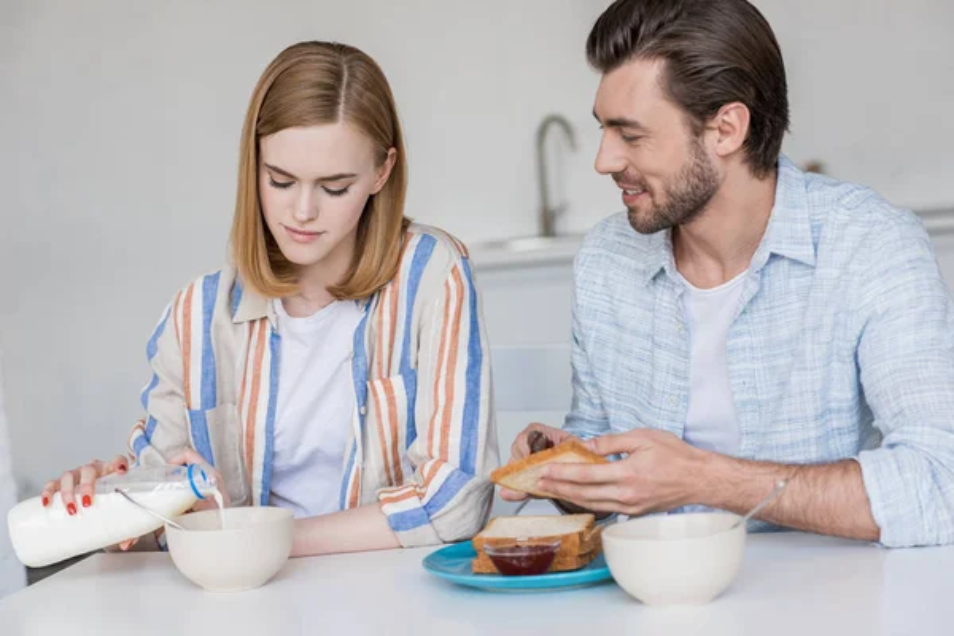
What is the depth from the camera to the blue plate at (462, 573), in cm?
137.7
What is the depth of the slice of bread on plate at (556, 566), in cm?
142.8
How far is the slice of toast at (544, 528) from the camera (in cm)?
151.2
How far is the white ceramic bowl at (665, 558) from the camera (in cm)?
127.1
